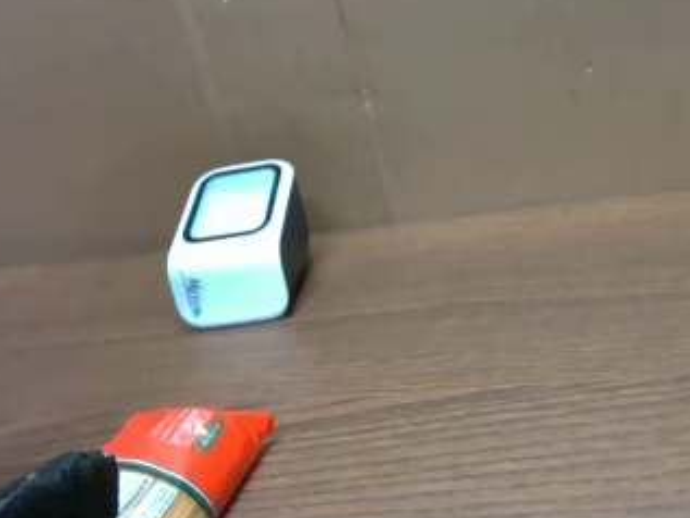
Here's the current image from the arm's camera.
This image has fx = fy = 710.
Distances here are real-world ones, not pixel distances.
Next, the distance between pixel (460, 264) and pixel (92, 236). 42 cm
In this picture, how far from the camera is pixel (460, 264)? 56 cm
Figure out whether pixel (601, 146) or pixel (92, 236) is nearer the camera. Pixel (601, 146)
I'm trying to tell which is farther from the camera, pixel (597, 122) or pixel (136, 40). Pixel (136, 40)
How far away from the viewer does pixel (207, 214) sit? 58 cm
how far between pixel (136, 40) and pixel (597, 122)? 41 cm
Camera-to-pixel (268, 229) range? 54 cm
